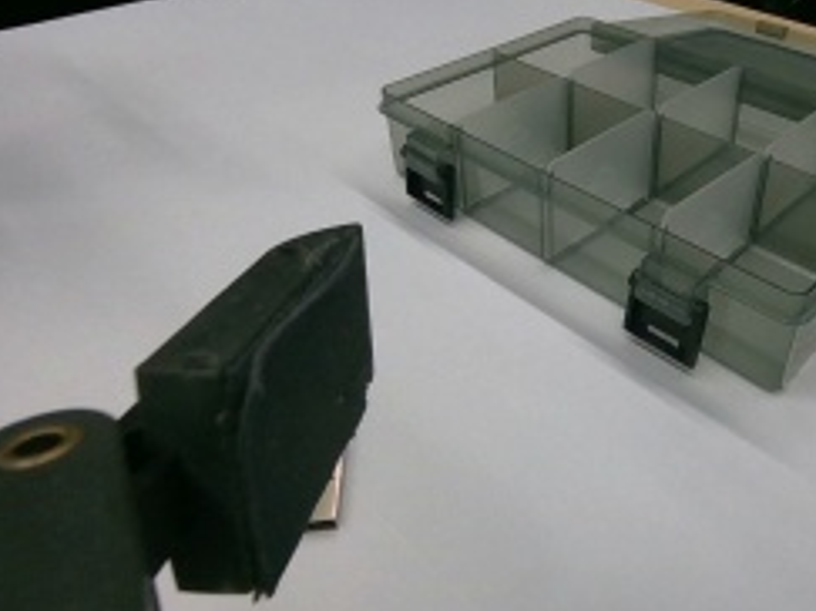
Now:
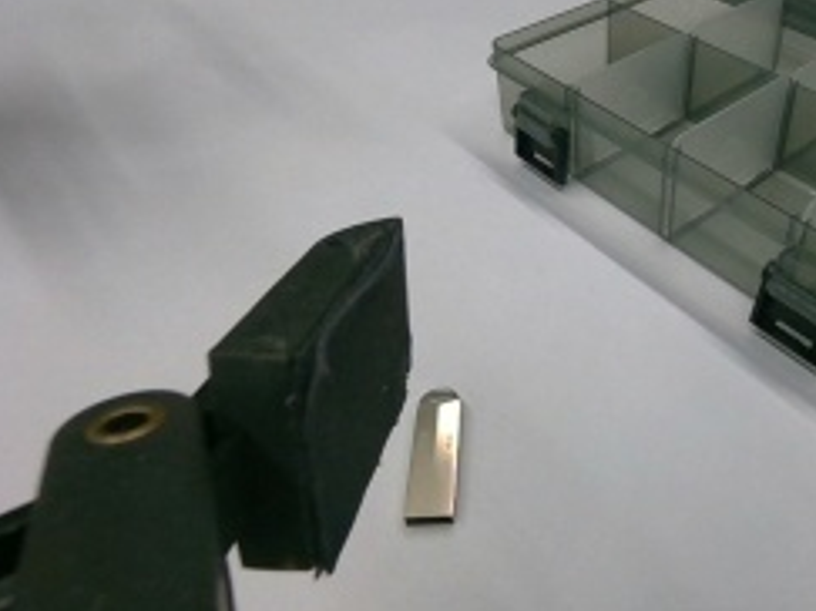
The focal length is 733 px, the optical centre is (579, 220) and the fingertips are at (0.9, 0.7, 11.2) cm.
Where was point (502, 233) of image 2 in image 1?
[392, 265]
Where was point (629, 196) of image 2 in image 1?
[516, 227]
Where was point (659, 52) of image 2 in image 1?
[539, 94]
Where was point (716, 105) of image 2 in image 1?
[587, 137]
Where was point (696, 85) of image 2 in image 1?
[577, 125]
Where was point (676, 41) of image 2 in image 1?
[554, 84]
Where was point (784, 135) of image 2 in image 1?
[655, 165]
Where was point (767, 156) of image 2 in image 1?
[642, 183]
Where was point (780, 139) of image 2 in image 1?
[653, 168]
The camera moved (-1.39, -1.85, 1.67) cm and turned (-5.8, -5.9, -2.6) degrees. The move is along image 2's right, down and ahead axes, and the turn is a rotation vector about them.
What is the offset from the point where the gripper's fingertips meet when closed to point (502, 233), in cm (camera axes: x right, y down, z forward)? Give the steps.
Same point in image 1: (392, 265)
Lens distortion: small
With the camera's turn undone = (392, 265) rotated by (5.8, 5.9, 2.6) degrees = (471, 184)
Shift in y = 184 - 233 = -49 px
Pixels from centre = 184 - 220 = -36 px
Depth = (focal length * move down - pixels from centre * move ahead) / shift = (733 * (-1.85) - (-36) * 1.67) / (-49) = (-1356.05 - (-60.12)) / (-49) = -1295.93 / (-49) = 26.4 cm
Right of the camera = (x - centre x) * depth / focal length = (502 - 579) * 26.4 / 733 = -2.8 cm
Down from the camera = (y - centre y) * depth / focal length = (233 - 220) * 26.4 / 733 = 0.5 cm
Offset = (right, down, depth) - fingertips = (-2.8, 0.5, 26.4) - (0.9, 0.7, 11.2) = (-3.7, -0.2, 15.2) cm
Would the fingertips close on that exact spot? no
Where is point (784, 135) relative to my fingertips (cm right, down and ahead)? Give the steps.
Same point in image 1: (655, 165)
Lens distortion: small
With the camera's turn undone = (655, 165) rotated by (5.8, 5.9, 2.6) degrees = (738, 93)
Shift in x = 738 - 784 = -46 px
Pixels from centre = 738 - 579 = 159 px
Depth = (focal length * move right - pixels from centre * move ahead) / shift = (733 * (-1.39) - 159 * 1.67) / (-46) = (-1018.87 - 265.53) / (-46) = -1284.4 / (-46) = 27.9 cm
Right of the camera = (x - centre x) * depth / focal length = (784 - 579) * 27.9 / 733 = 7.8 cm
Down from the camera = (y - centre y) * depth / focal length = (135 - 220) * 27.9 / 733 = -3.2 cm
Offset = (right, down, depth) - fingertips = (7.8, -3.2, 27.9) - (0.9, 0.7, 11.2) = (6.9, -3.9, 16.7) cm
Would the fingertips close on that exact spot? no
